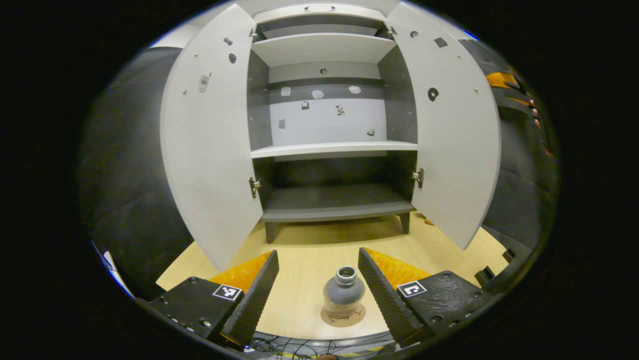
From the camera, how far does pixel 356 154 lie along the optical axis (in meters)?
0.600

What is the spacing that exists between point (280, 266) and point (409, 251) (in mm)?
369

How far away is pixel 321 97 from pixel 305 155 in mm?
279

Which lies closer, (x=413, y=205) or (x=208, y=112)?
(x=208, y=112)

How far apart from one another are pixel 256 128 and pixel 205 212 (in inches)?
13.74

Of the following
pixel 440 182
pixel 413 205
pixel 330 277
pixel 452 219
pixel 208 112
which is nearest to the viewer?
pixel 208 112

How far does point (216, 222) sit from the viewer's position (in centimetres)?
22.2

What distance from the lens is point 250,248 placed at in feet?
1.457

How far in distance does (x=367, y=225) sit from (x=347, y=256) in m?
0.168

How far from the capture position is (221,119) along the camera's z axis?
247mm

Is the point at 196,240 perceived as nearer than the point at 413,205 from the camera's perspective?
Yes

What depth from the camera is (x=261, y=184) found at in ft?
1.461

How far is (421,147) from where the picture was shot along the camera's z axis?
1.136ft

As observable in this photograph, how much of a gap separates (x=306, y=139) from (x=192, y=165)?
0.494 meters

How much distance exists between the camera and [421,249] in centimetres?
36.3

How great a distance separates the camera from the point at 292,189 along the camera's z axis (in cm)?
59.3

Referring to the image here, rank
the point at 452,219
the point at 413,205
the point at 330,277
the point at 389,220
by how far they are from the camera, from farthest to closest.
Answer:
the point at 389,220 > the point at 413,205 > the point at 330,277 > the point at 452,219

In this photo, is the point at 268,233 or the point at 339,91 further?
the point at 339,91

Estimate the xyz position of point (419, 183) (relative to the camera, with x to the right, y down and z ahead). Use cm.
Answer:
(26.0, 0.3, 35.9)

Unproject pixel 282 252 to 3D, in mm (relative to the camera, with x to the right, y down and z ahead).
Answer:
(-109, 238, 429)

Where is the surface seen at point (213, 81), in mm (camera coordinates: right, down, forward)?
(-199, -216, 190)

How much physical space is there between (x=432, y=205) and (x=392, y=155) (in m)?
0.287

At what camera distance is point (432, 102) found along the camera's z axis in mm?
255
